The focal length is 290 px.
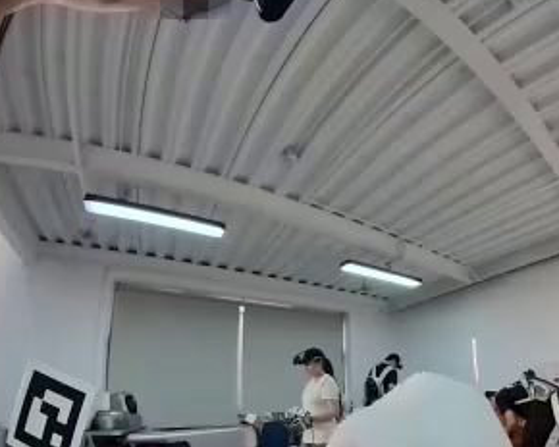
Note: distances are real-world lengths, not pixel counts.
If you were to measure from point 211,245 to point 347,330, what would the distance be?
2642 millimetres

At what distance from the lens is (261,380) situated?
14.017ft

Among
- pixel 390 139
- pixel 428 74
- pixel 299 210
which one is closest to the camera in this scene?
pixel 428 74

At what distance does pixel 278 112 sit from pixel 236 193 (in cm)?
90.0

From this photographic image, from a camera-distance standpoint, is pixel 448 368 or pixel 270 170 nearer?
pixel 270 170

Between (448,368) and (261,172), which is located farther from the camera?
(448,368)

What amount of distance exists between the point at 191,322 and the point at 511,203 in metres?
4.522

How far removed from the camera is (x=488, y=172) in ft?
7.346

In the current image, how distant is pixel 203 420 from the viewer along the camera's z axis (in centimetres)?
388.7

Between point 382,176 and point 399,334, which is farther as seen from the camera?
point 399,334

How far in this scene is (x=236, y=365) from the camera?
4336 millimetres

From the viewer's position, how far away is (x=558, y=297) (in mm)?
2495

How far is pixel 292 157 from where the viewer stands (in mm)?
2518

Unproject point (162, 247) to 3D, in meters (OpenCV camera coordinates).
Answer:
(-1.535, 0.254, 4.142)

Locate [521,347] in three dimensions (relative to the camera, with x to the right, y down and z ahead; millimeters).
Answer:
(3157, 1518, 2718)

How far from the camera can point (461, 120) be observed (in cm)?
192.0

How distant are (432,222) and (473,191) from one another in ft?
2.140

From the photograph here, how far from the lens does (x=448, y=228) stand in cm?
307.2

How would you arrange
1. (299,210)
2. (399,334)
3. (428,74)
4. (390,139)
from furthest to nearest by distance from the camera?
(399,334)
(299,210)
(390,139)
(428,74)

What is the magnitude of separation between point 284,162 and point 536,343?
12.295 feet

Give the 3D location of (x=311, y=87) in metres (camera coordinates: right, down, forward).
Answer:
(0.157, -0.891, 2.009)

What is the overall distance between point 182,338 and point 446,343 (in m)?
4.163

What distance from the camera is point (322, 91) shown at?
6.609 ft
